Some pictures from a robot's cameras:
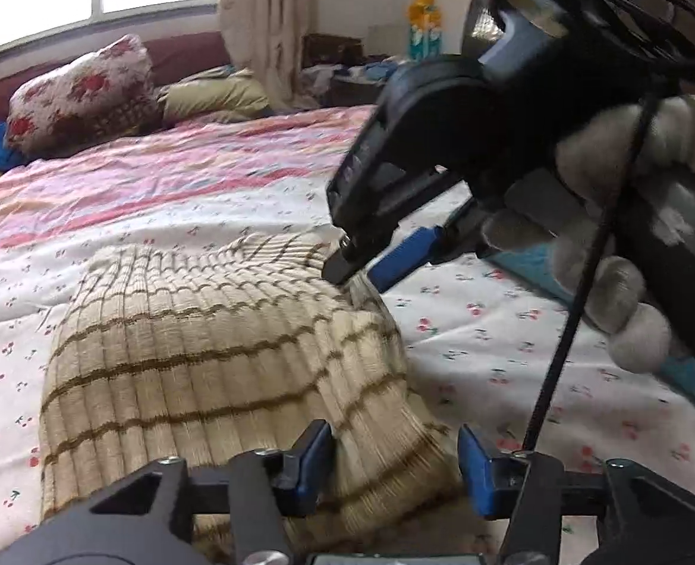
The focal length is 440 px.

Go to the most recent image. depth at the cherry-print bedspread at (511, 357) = 27.3cm
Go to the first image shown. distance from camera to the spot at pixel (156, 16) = 178.4cm
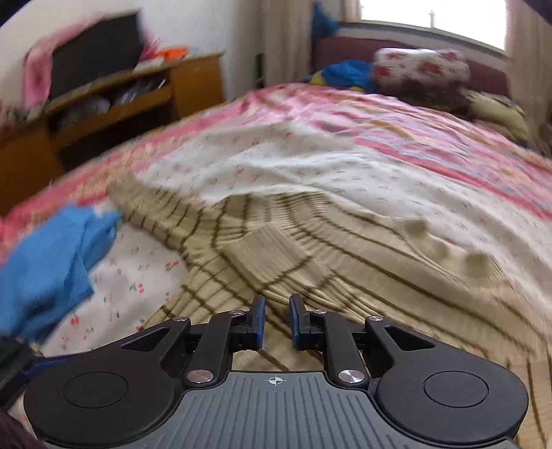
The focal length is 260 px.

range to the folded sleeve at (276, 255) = 23.0cm
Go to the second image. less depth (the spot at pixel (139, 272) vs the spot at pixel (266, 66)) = the spot at pixel (139, 272)
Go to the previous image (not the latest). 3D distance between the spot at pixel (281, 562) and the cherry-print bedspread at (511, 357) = 24.5cm
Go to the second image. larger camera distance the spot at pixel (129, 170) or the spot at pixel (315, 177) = the spot at pixel (129, 170)
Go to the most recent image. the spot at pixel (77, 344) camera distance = 18.4cm
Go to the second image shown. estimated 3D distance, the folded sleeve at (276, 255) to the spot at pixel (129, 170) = 43.6cm
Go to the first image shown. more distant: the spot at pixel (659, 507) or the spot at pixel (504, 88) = the spot at pixel (504, 88)
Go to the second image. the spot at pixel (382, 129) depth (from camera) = 55.2cm
